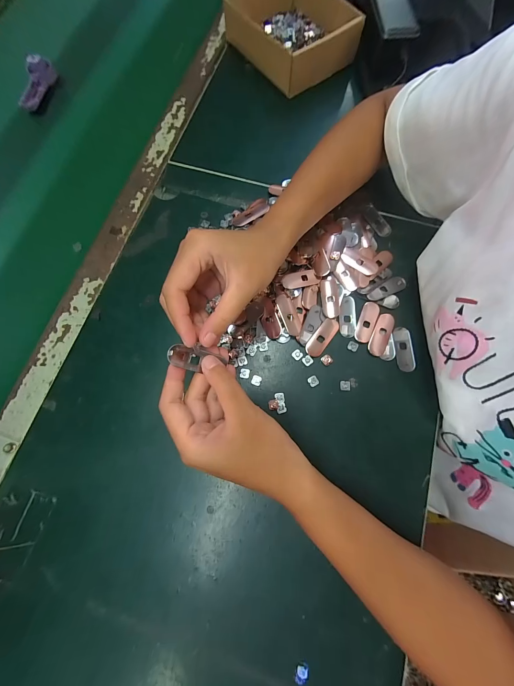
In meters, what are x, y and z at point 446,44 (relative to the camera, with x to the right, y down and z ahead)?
(0.289, -0.455, 0.424)

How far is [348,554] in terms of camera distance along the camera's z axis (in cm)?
20.2

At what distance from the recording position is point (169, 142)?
395mm

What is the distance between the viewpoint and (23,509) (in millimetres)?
268

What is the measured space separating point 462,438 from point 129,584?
0.331 metres

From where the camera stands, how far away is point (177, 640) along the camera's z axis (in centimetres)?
23.9

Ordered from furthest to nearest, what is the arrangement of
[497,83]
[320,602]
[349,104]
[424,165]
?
[349,104], [424,165], [320,602], [497,83]

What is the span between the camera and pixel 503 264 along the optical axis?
20.3 centimetres

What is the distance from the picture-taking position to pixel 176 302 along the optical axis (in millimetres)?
203

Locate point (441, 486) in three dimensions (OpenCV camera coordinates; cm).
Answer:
(23.2, 18.1, 35.0)

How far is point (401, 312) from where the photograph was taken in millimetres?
317

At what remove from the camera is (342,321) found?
1.036ft

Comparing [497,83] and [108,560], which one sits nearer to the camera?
[497,83]

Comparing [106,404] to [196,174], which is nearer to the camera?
[106,404]

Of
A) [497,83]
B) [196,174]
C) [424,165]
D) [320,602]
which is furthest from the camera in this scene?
[196,174]

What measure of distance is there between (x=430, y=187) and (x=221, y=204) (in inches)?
9.41

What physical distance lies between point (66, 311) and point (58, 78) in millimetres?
410

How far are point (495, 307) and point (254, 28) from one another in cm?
47.1

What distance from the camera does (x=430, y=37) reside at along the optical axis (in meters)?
0.412

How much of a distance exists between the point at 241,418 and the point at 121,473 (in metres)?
0.165

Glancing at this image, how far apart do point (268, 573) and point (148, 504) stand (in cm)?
12.8

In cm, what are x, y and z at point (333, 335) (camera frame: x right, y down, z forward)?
(8.5, -0.9, 30.9)

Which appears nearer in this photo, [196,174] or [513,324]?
[513,324]
